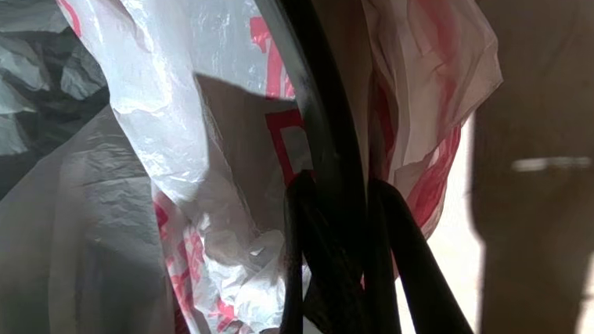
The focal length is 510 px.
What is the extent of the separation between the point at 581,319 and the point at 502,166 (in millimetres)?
180

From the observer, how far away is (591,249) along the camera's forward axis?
409 mm

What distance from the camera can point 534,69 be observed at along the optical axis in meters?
0.353

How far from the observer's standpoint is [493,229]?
0.421 meters

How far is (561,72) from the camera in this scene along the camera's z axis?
0.350m

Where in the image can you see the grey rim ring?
(311, 91)

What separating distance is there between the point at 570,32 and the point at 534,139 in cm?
7.9

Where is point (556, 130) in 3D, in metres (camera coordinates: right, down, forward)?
(0.191, -0.027, 0.369)

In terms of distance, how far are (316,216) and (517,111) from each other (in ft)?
1.022

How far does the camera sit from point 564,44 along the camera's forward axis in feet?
1.120

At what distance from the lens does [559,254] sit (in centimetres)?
41.9

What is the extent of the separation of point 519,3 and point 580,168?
0.136m

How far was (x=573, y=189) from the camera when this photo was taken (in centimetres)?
38.8

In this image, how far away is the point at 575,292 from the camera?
1.416 ft

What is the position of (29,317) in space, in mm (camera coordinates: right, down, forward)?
(-104, 59, 194)
